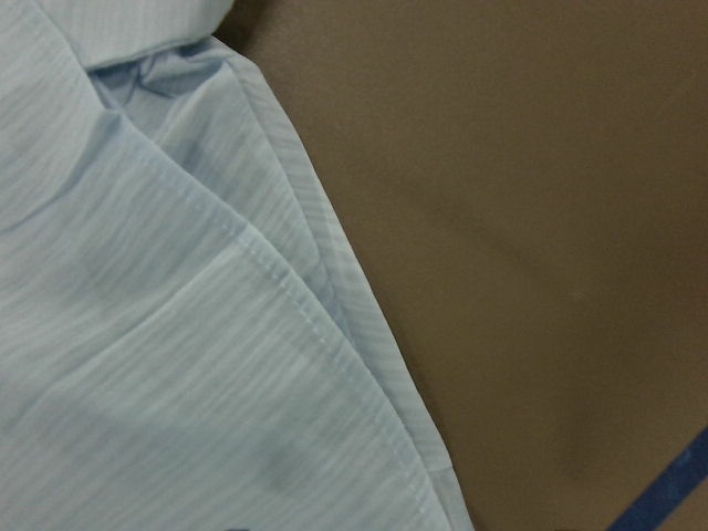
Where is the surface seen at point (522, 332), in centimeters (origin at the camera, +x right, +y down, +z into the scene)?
(5.3, 2.2, 16.3)

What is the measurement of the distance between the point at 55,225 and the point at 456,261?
0.459ft

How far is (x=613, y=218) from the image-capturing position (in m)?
0.162

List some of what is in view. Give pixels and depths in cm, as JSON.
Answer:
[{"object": "hem", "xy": [322, 300], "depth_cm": 16.9}]

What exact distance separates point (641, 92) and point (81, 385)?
210 mm

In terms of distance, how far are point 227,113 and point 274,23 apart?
0.035 m

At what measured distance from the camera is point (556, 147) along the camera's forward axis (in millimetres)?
165

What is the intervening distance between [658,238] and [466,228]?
6.0 centimetres

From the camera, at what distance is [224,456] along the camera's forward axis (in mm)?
169

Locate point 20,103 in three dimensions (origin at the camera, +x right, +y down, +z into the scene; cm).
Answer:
(-12.2, -5.8, 18.5)

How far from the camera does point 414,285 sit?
0.168 meters

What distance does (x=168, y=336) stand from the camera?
17.4cm

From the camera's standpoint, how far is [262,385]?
0.557 ft

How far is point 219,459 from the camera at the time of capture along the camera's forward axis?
16.9 cm

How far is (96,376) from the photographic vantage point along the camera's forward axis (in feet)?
0.577
